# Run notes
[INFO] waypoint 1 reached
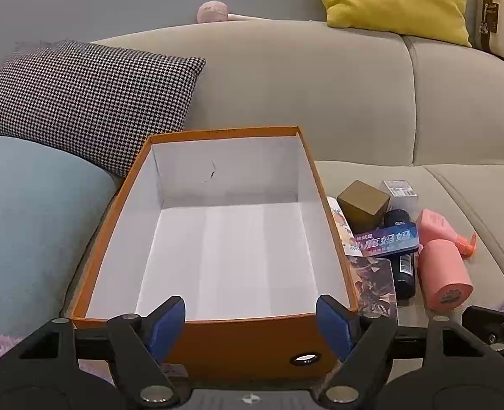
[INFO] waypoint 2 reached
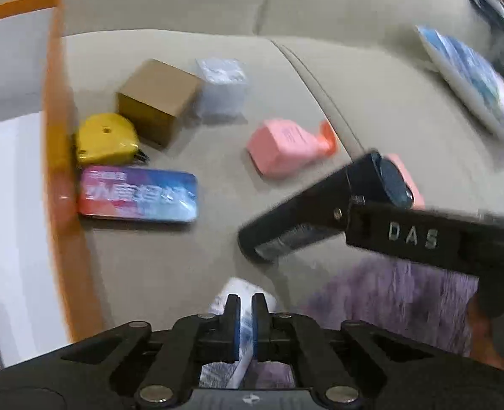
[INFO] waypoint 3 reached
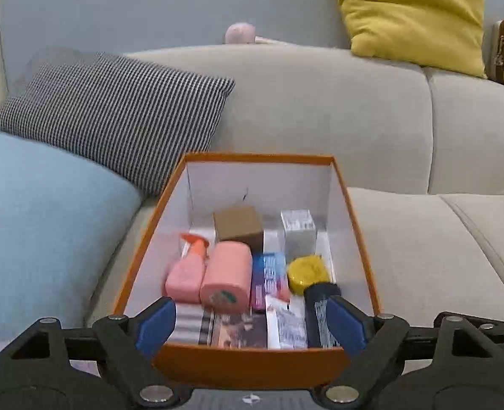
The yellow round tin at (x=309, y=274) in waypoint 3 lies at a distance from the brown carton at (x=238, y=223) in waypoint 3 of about 117 millimeters.
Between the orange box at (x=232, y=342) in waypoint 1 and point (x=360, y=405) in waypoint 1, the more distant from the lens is the orange box at (x=232, y=342) in waypoint 1.
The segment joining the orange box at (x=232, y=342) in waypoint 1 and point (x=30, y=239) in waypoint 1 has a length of 291 millimeters.
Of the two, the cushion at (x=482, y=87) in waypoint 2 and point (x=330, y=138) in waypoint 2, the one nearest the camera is point (x=330, y=138) in waypoint 2.
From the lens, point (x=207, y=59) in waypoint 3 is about 663 millimeters away.
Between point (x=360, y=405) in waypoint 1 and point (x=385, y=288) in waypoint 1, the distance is 297 millimeters.
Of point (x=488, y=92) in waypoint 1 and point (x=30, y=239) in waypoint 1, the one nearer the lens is point (x=30, y=239) in waypoint 1.
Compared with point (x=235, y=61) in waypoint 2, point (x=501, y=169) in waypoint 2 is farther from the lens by 209 millimeters.
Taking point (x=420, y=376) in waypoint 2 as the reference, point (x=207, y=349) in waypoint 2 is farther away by 31 millimeters.
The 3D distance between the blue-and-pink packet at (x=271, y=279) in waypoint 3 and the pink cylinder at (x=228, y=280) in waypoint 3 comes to 70 millimeters.
